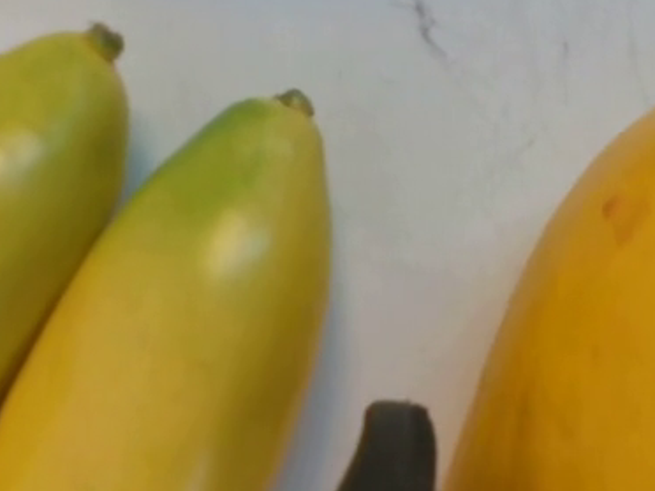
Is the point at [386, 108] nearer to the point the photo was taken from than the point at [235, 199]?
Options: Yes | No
No
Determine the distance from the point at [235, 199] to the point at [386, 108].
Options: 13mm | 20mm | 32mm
32mm
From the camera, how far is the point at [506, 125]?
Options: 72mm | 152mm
152mm
